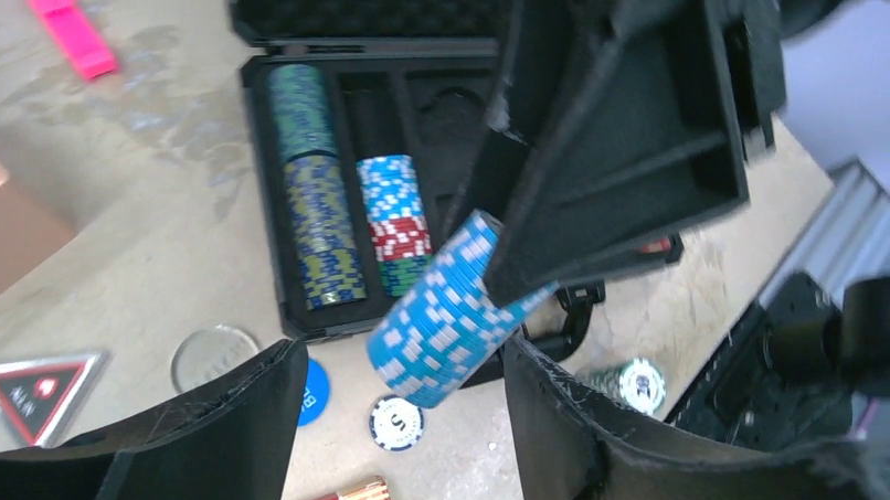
Prompt: Is the case seen at (396, 50) positioned to the left or right of the gripper in this frame?
Response: left

Prompt: how far in front of the tool tip is the case seen at (396, 50), along the approach
(Unit: meters) A rough figure will do. Number only.
Response: 0.30

